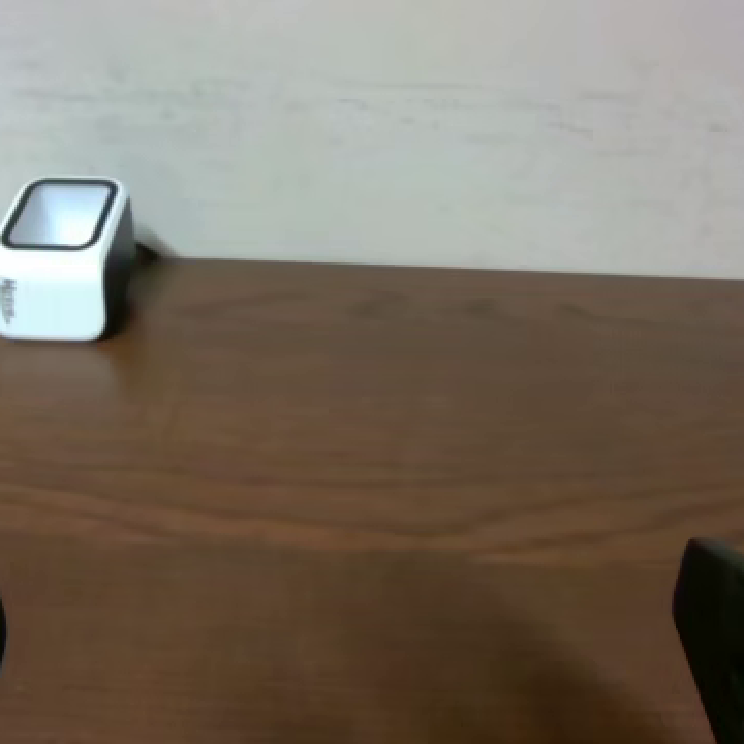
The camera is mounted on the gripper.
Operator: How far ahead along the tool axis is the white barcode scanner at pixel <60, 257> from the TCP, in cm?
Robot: 37.8 cm.
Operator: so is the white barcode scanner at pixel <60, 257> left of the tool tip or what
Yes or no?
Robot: Yes.
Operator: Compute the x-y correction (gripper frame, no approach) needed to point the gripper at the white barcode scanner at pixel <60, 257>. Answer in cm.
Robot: Left: 18.3 cm, down: 5.0 cm.
